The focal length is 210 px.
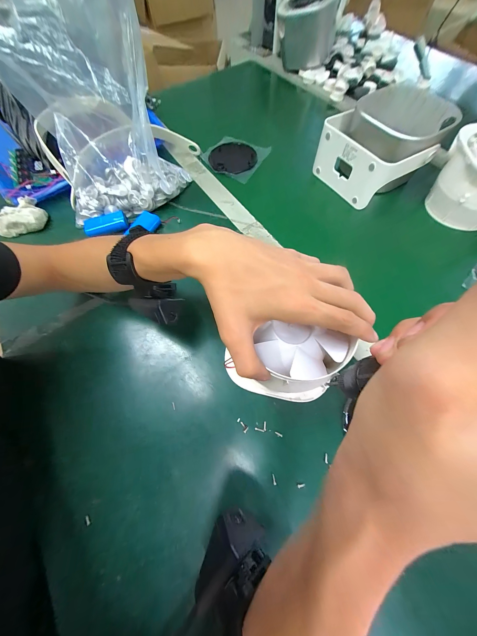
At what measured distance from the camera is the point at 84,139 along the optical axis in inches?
13.46

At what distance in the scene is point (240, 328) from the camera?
0.167 metres

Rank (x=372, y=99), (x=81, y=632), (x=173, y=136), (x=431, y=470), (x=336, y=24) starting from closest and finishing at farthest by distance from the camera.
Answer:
(x=431, y=470) → (x=81, y=632) → (x=372, y=99) → (x=173, y=136) → (x=336, y=24)

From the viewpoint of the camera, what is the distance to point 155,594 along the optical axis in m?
0.198

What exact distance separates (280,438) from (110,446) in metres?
0.196

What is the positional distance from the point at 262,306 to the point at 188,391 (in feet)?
0.548

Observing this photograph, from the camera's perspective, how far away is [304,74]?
57.7cm

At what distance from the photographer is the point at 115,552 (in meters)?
0.209

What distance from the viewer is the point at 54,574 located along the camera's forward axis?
207 mm

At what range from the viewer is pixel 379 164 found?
0.329m

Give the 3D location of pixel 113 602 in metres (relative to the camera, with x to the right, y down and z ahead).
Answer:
(-0.115, 0.262, 0.197)

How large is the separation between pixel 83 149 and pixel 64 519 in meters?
0.513

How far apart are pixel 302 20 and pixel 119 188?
610 mm

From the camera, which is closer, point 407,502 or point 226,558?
point 407,502

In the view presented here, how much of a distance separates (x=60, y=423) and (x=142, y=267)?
0.705 ft

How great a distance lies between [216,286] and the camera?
0.166 m

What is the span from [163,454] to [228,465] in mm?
75

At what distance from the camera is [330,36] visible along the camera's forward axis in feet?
1.794

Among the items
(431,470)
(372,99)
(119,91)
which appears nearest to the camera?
(431,470)

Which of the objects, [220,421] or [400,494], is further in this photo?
[220,421]

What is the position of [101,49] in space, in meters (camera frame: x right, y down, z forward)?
(-0.252, -0.495, 0.394)

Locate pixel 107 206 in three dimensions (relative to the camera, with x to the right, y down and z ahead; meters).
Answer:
(-0.228, -0.195, 0.373)

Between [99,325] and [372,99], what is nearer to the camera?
[99,325]
